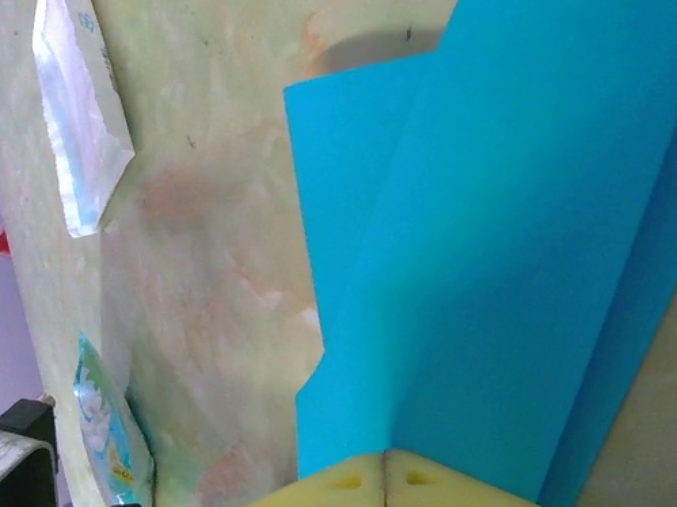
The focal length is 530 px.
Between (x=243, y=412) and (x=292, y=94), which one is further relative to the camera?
(x=243, y=412)

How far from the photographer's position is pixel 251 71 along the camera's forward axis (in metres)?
0.13

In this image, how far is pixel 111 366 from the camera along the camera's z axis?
29.6 centimetres

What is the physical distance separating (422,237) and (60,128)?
0.24 meters

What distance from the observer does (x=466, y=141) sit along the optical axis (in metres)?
0.07

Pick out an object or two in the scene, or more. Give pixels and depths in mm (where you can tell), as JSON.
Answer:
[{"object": "translucent square", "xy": [79, 107]}, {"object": "layers", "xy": [533, 216], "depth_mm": 65}]

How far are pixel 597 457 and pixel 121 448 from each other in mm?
221

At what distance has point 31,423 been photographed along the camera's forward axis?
0.12 meters

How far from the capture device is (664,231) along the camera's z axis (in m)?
0.06

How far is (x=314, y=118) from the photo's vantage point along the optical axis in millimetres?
97

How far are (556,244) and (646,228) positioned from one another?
0.01m

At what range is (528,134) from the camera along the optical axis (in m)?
0.06

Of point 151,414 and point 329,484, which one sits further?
point 151,414

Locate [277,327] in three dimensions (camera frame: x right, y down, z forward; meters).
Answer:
(-0.016, 0.019, 0.140)

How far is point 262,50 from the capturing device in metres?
0.12

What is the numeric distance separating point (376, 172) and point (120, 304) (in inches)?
8.14

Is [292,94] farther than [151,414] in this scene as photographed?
No

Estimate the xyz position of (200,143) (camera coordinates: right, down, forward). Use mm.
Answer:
(-40, -32, 156)
